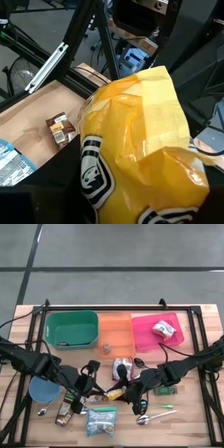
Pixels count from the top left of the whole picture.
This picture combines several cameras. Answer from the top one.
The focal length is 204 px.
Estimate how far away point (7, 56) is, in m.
2.038
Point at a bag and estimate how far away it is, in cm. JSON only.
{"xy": [141, 146], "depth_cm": 6.0}
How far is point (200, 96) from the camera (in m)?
0.114
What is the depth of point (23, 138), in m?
0.380
